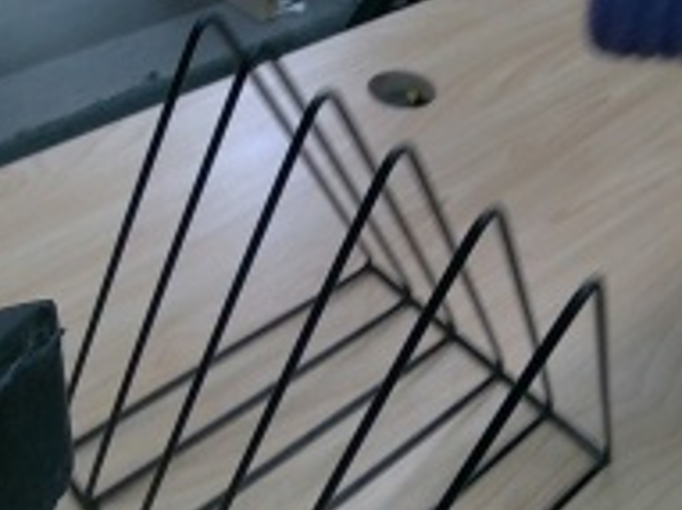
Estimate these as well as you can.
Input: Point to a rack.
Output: column 348, row 394
